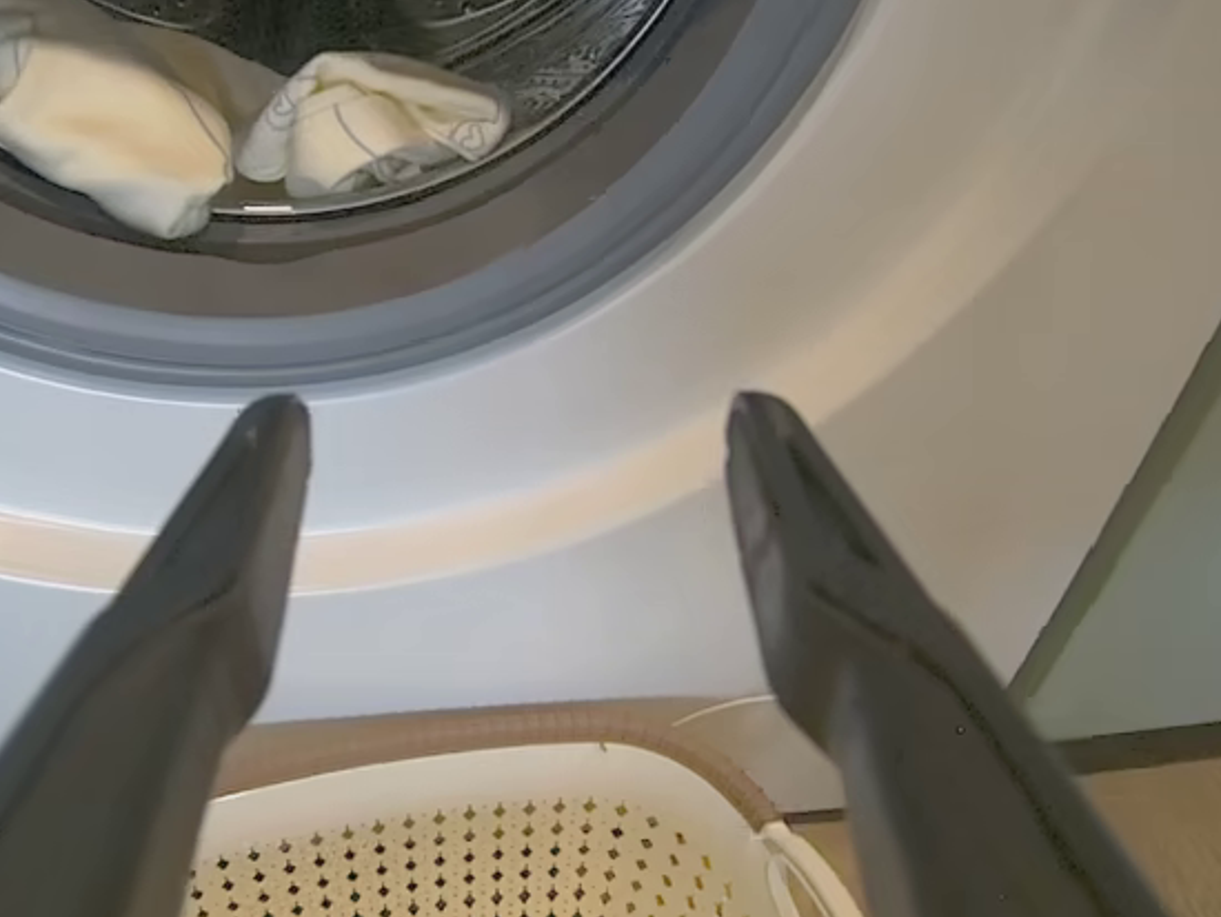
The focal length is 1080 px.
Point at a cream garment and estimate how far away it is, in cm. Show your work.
Position in the image: (114, 96)
Endpoints: (50, 178), (128, 23)
Apparent size = √((128 - 50)² + (178 - 23)²) = 174 px
Physical size ≈ 6.2 cm
Depth = focal length × physical size / apparent size = 1080 × 6.2 / 174 = 38.5 cm
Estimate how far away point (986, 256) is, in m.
0.32
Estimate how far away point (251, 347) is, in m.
0.34
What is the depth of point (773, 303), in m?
0.34
